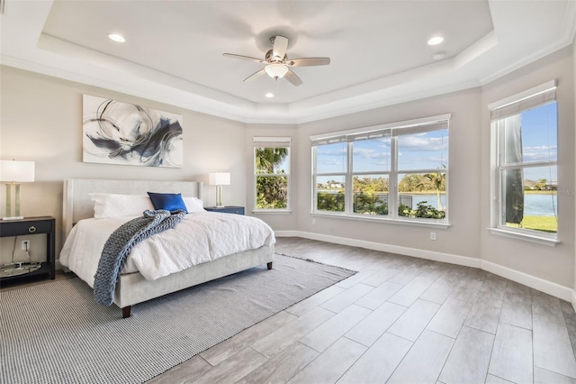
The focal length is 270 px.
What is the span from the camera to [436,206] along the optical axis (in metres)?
4.17

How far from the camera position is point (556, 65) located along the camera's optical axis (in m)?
2.82

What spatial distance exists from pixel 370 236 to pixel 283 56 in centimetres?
332

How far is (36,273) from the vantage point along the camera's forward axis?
3037mm

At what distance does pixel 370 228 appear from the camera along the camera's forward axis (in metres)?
4.81

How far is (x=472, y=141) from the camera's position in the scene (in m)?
3.75

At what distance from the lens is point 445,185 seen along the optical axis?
13.3ft

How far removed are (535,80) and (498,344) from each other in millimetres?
2873

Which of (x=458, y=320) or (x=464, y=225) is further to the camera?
(x=464, y=225)

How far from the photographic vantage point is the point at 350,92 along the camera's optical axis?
4.43 m

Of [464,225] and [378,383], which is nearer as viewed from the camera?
[378,383]

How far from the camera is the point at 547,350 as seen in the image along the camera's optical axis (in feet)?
5.99

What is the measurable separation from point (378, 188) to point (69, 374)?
449cm

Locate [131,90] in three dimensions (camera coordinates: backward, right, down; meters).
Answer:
(-4.08, -2.37, -1.54)

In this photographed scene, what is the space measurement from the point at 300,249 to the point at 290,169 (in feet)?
6.26

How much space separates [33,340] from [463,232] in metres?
4.74

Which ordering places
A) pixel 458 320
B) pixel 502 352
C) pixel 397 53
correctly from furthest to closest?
pixel 397 53 > pixel 458 320 > pixel 502 352

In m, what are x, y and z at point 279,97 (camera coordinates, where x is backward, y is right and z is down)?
(-4.98, -0.16, -1.74)

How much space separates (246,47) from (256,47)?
128mm

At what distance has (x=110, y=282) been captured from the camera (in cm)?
215

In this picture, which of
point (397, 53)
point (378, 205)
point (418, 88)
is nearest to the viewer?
point (397, 53)

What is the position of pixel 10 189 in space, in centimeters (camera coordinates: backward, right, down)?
(-315, -326, -3)

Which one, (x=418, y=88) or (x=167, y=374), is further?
(x=418, y=88)
